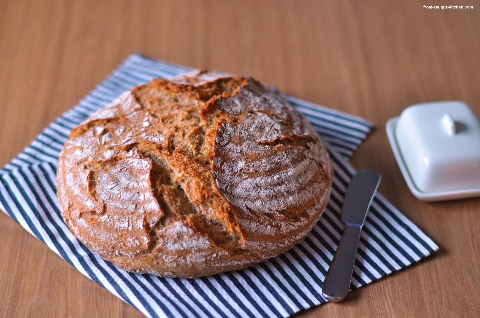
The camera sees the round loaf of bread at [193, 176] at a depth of 53.5 centimeters.
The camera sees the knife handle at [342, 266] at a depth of 55.9 centimeters.
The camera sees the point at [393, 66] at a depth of 78.1 centimeters.
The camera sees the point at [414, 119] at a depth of 63.3 centimeters.
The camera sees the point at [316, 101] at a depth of 74.2 centimeters.
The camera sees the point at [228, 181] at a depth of 53.6 centimeters.
